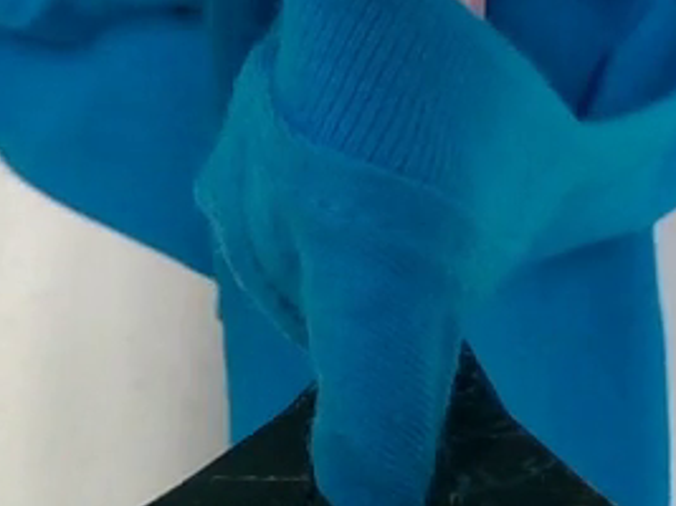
(1) Not the pixel distance, the real one: how far is pixel <325, 277> from pixel <398, 170>?
Solution: 1.1cm or so.
(2) How far is pixel <477, 122> from pixel <105, 487>?
Solution: approx 25.8cm
(3) Along the viewing direction, how far away is pixel <84, 502>?
Solution: Pixel <84, 502> sits about 32.3cm away.
(4) From this vantage point, how far off is pixel <398, 170>?
Solution: Approximately 8.8cm.
(5) please estimate depth for pixel <102, 44>
Solution: Roughly 29.0cm from the viewpoint.
(6) Ranking pixel <325, 277> and pixel <82, 403> by distance from the camera, which comes out farther?
Solution: The more distant is pixel <82, 403>.
